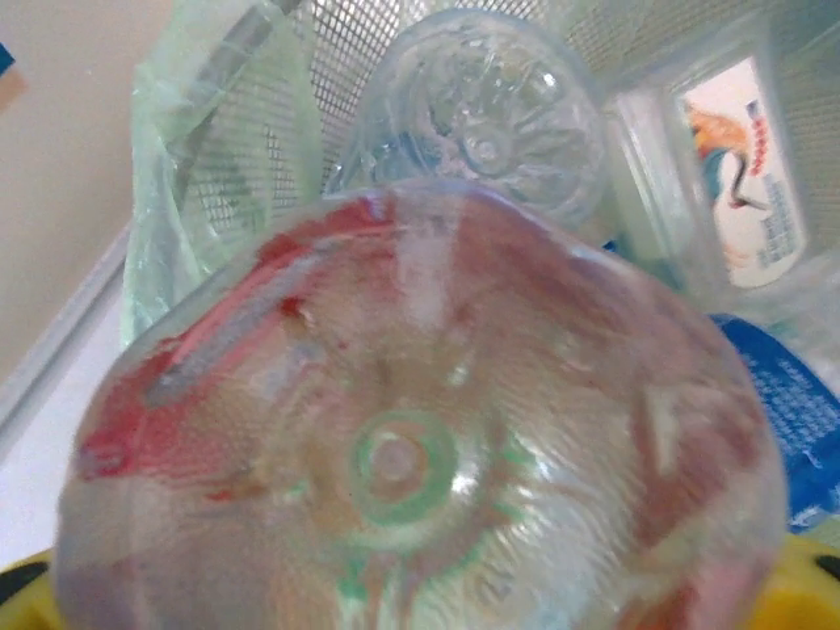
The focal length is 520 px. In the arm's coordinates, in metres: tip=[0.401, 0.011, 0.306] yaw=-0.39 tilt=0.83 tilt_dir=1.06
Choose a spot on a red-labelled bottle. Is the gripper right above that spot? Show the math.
Red-labelled bottle: at (407, 460)
Going straight down, the gripper lands at: (429, 506)
Gap right in the picture ≈ -0.006 m
Gap up in the picture ≈ 0.005 m
Picture right, in the arm's axes = (cos(yaw), sin(yaw)) = (cos(-0.39), sin(-0.39)) = (0.925, -0.380)
Picture up, in the arm's axes = (-sin(yaw), cos(yaw)) = (0.380, 0.925)
Move = gap right · picture right + gap up · picture up = -0.006 · (0.925, -0.380) + 0.005 · (0.380, 0.925) = (-0.004, 0.007) m
Target = tip + move = (0.401, 0.011) + (-0.004, 0.007) = (0.397, 0.018) m
Distance to move = √((-0.004)² + 0.007²) = 0.008 m
Lined up (within 0.02 m)? 0.008 < 0.02, so yes
